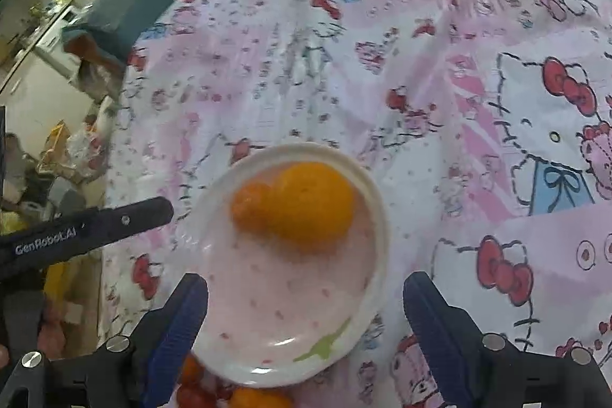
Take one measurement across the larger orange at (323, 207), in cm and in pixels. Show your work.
Real size ~ 6.0 cm
Opposite edges: (270, 201), (353, 211)
Size in pixels = sqrt((353 - 270)**2 + (211 - 201)**2) = 84 px
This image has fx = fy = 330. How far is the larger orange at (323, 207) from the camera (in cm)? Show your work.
Depth = focal length * real size / size in pixels = 330 * 6.0 / 84 = 23.6 cm
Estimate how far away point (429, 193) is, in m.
0.23
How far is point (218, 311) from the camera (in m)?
0.27
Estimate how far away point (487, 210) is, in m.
0.19
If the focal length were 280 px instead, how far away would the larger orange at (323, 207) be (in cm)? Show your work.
Depth = focal length * real size / size in pixels = 280 * 6.0 / 84 = 20.0 cm
